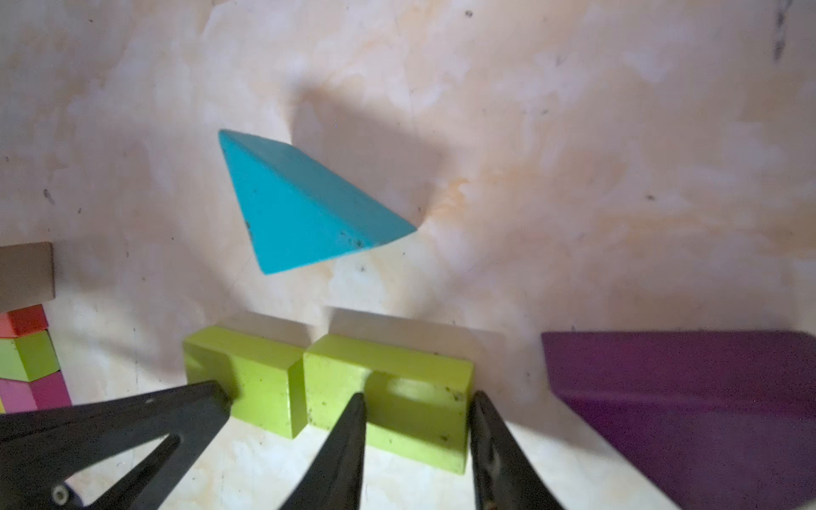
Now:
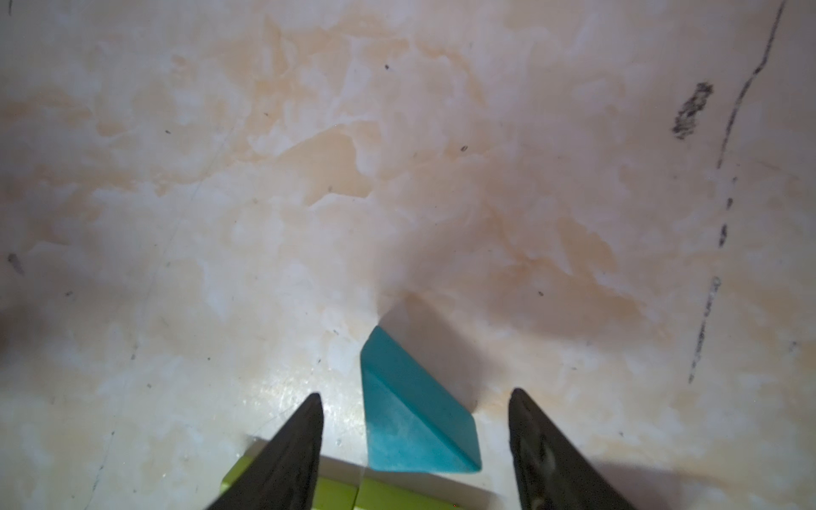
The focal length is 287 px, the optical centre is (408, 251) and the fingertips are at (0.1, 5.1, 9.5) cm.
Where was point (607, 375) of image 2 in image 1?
[604, 103]
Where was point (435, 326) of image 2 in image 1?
[349, 121]
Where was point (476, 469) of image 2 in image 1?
[372, 243]
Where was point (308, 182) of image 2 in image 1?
[195, 6]
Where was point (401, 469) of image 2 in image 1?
[295, 265]
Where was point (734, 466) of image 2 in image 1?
out of view
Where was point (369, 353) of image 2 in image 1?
[238, 133]
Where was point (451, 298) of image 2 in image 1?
[359, 76]
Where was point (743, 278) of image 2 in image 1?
out of view
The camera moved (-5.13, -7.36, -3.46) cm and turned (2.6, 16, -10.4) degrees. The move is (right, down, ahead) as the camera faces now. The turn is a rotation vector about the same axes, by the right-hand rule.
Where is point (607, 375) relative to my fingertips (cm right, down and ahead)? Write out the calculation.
Same point in image 1: (604, 103)
Lens distortion: small
With the camera's turn undone = (604, 103) rotated by (-2.6, -16, 10.4) degrees = (519, 163)
Shift in y = 163 - 375 = -212 px
Pixels from centre = 163 - 251 = -88 px
Depth = (focal length × move down - pixels from centre × move ahead) / shift = (287 × (-7.36) - (-88) × (-3.46)) / (-212) = (-2112.32 - 304.48) / (-212) = -2416.8 / (-212) = 11.4 cm
Right of the camera ≈ 7.9 cm
Down from the camera ≈ 4.6 cm
Offset = (right, down, depth) - fingertips = (7.9, 4.6, 11.4) - (0.1, 5.1, 9.5) = (7.8, -0.5, 1.9) cm
Between the fingers? no
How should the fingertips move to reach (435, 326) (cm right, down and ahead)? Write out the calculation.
Same point in image 1: (349, 121)
Lens distortion: small
With the camera's turn undone = (349, 121) rotated by (-2.6, -16, 10.4) degrees = (287, 109)
Shift in y = 109 - 326 = -217 px
Pixels from centre = 109 - 251 = -142 px
Depth = (focal length × move down - pixels from centre × move ahead) / shift = (287 × (-7.36) - (-142) × (-3.46)) / (-217) = (-2112.32 - 491.32) / (-217) = -2603.64 / (-217) = 12.0 cm
Right of the camera ≈ 1.1 cm
Down from the camera ≈ 2.9 cm
Offset = (right, down, depth) - fingertips = (1.1, 2.9, 12.0) - (0.1, 5.1, 9.5) = (1.0, -2.2, 2.5) cm
Between the fingers? no
